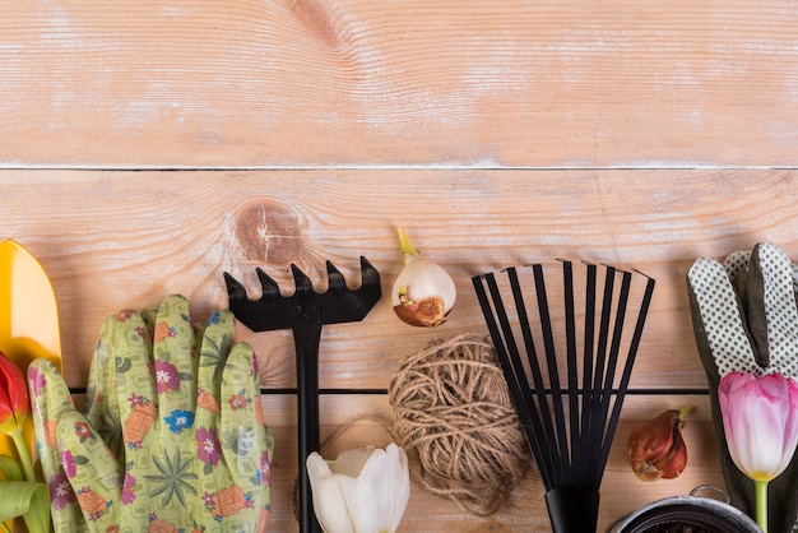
Q1. For a two-finger grasp, how wide is the knot of twine?
A1. 67 millimeters

Q2. I'd like the distance from the camera to the rake tine near (587, 367).
A2. 728 millimeters

Q3. Determine the length of the knot of twine.
A3. 101 millimeters

